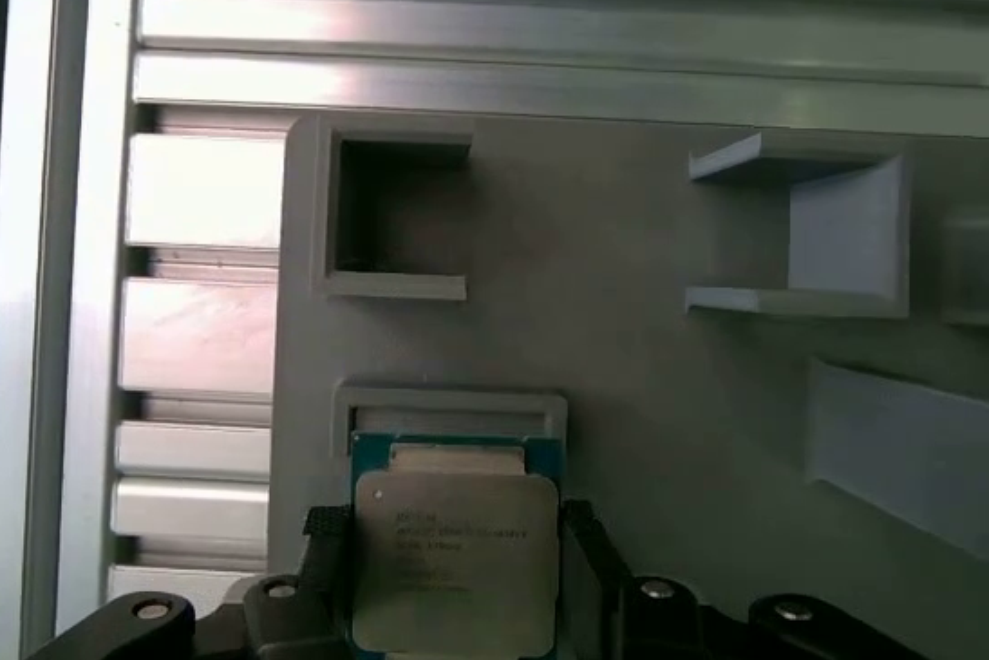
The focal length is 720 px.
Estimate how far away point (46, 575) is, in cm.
19.8
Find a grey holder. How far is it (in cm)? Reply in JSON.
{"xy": [845, 194], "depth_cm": 16.5}
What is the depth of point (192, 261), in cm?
20.2
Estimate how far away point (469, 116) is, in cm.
19.8
